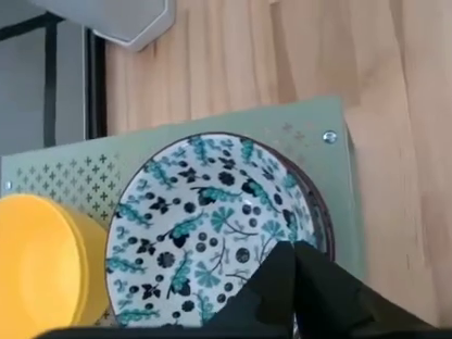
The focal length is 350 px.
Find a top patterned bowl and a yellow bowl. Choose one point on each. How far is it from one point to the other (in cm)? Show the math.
Top patterned bowl: pixel (212, 204), depth: about 21.4 cm
Yellow bowl: pixel (28, 276), depth: about 29.1 cm
Offset across the image: about 17.6 cm
Depth offset = 29.1 - 21.4 = 7.7 cm
Straight-line distance = sqrt(offset across the image^2 + depth offset^2) = sqrt(17.6^2 + 7.7^2) = 19.2 cm
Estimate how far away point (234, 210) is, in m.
0.21
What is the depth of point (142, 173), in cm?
18.6
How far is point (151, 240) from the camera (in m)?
0.20
